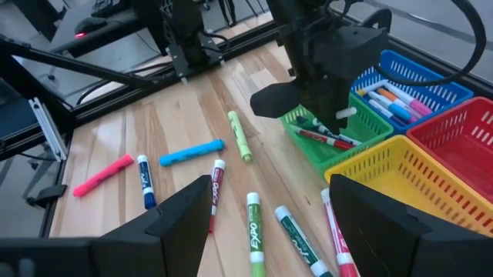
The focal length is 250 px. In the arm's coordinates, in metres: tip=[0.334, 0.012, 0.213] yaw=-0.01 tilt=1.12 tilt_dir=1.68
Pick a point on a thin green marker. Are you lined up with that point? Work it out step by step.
Thin green marker: pixel (312, 258)
Spot straight below the gripper: below the image
Error right in the image ≈ 0.014 m
Error up in the image ≈ 0.032 m
Image right, in the arm's axes = (cos(yaw), sin(yaw)) = (cos(-0.01), sin(-0.01)) = (1.000, -0.010)
Image up, in the arm's axes = (-sin(yaw), cos(yaw)) = (0.010, 1.000)
Move = error right × image right + error up × image up = 0.014 × (1.000, -0.010) + 0.032 × (0.010, 1.000) = (0.014, 0.032) m
New position = tip + move = (0.334, 0.012) + (0.014, 0.032) = (0.348, 0.044) m
Length of the move = √(0.014² + 0.032²) = 0.035 m
Lined up (within 0.02 m)? 0.035 ≥ 0.02, so no
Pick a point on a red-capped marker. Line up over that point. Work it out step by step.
Red-capped marker: pixel (219, 165)
Spot straight below the gripper: below the image
Error right in the image ≈ -0.108 m
Error up in the image ≈ 0.186 m
Image right, in the arm's axes = (cos(yaw), sin(yaw)) = (cos(-0.01), sin(-0.01)) = (1.000, -0.010)
Image up, in the arm's axes = (-sin(yaw), cos(yaw)) = (0.010, 1.000)
Move = error right × image right + error up × image up = -0.108 × (1.000, -0.010) + 0.186 × (0.010, 1.000) = (-0.106, 0.187) m
New position = tip + move = (0.334, 0.012) + (-0.106, 0.187) = (0.228, 0.199) m
Length of the move = √((-0.106)² + 0.187²) = 0.215 m
Already lined up (within 0.02 m)? 0.215 ≥ 0.02, so no
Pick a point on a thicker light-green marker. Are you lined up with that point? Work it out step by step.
Thicker light-green marker: pixel (245, 153)
Spot straight below the gripper: below the image
Error right in the image ≈ -0.065 m
Error up in the image ≈ 0.200 m
Image right, in the arm's axes = (cos(yaw), sin(yaw)) = (cos(-0.01), sin(-0.01)) = (1.000, -0.010)
Image up, in the arm's axes = (-sin(yaw), cos(yaw)) = (0.010, 1.000)
Move = error right × image right + error up × image up = -0.065 × (1.000, -0.010) + 0.200 × (0.010, 1.000) = (-0.063, 0.201) m
New position = tip + move = (0.334, 0.012) + (-0.063, 0.201) = (0.271, 0.213) m
Length of the move = √((-0.063)² + 0.201²) = 0.211 m
Lined up (within 0.02 m)? 0.211 ≥ 0.02, so no
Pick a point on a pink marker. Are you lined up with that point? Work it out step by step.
Pink marker: pixel (115, 168)
Spot straight below the gripper: below the image
Error right in the image ≈ -0.319 m
Error up in the image ≈ 0.220 m
Image right, in the arm's axes = (cos(yaw), sin(yaw)) = (cos(-0.01), sin(-0.01)) = (1.000, -0.010)
Image up, in the arm's axes = (-sin(yaw), cos(yaw)) = (0.010, 1.000)
Move = error right × image right + error up × image up = -0.319 × (1.000, -0.010) + 0.220 × (0.010, 1.000) = (-0.317, 0.223) m
New position = tip + move = (0.334, 0.012) + (-0.317, 0.223) = (0.017, 0.235) m
Length of the move = √((-0.317)² + 0.223²) = 0.388 m
Lined up (within 0.02 m)? 0.388 ≥ 0.02, so no
